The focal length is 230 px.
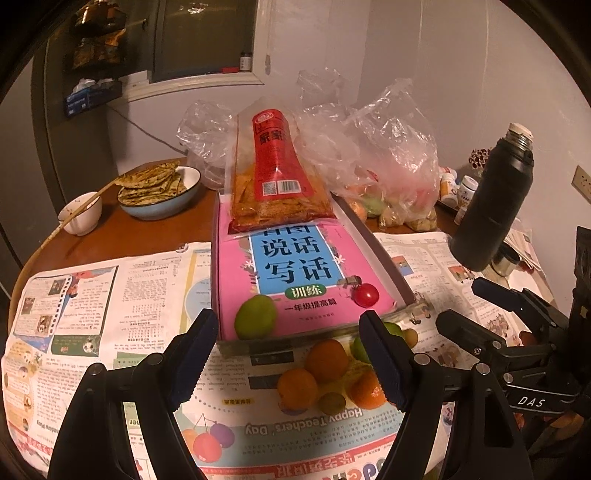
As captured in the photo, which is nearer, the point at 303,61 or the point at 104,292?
the point at 104,292

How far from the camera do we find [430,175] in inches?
12.91

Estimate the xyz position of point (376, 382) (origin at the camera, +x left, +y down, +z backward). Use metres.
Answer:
(-0.076, 0.114, -0.168)

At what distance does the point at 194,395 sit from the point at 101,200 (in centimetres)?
42.7

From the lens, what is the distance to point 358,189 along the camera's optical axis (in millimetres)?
379

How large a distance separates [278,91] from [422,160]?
1115mm

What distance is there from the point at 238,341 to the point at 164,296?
13.9 centimetres

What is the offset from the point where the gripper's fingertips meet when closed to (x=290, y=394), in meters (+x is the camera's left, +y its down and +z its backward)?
(0.000, 0.084, -0.033)

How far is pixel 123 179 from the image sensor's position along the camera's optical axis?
0.341 m

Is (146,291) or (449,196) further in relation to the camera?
(449,196)

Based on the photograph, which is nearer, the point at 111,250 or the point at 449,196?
the point at 111,250

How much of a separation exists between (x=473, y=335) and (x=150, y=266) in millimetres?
375

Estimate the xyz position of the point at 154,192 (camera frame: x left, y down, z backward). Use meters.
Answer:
(0.262, -0.116, -0.369)

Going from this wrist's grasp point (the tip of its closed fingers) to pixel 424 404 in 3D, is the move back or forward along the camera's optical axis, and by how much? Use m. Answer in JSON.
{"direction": "back", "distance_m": 0.081}

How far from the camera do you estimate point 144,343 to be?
205mm

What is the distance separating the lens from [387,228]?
422 mm

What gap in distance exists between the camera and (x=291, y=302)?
263 mm

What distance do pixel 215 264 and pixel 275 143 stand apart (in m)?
0.213

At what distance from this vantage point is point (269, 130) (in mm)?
337

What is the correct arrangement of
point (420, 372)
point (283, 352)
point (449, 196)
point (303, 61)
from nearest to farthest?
1. point (420, 372)
2. point (283, 352)
3. point (449, 196)
4. point (303, 61)

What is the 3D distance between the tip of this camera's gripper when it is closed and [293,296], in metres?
0.141

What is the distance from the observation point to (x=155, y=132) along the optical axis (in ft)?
3.220

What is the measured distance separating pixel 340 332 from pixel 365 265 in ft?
0.447

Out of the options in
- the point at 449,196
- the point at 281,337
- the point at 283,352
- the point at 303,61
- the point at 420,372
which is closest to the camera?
the point at 420,372

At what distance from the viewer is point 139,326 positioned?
0.219 meters

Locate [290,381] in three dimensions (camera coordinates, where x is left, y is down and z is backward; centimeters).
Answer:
(0.1, 10.9, -17.1)

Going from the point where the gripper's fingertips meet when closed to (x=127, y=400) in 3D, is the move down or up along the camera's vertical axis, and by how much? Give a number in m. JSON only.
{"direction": "down", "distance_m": 0.020}
